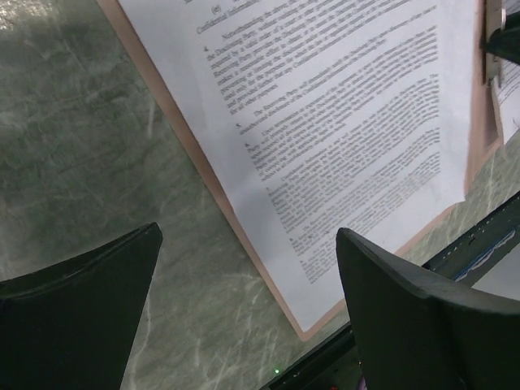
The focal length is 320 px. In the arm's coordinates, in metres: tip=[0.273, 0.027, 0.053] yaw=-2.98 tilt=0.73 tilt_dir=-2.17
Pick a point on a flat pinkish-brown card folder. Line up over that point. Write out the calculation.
Flat pinkish-brown card folder: at (195, 158)
Where the gripper would land: (206, 201)
Offset right in the image ≈ -0.006 m
Offset up in the image ≈ 0.026 m
Image right, in the arm's axes = (cos(yaw), sin(yaw)) = (cos(-2.98), sin(-2.98)) = (-0.987, -0.161)
Image up, in the arm's axes = (-sin(yaw), cos(yaw)) = (0.161, -0.987)
Move = offset right × image right + offset up × image up = -0.006 × (-0.987, -0.161) + 0.026 × (0.161, -0.987) = (0.010, -0.025) m
Goal = tip + move = (0.273, 0.027) + (0.010, -0.025) = (0.283, 0.002) m
Distance to move = √(0.010² + (-0.025)²) = 0.027 m
Lined up already (within 0.02 m)? 0.027 ≥ 0.02, so no
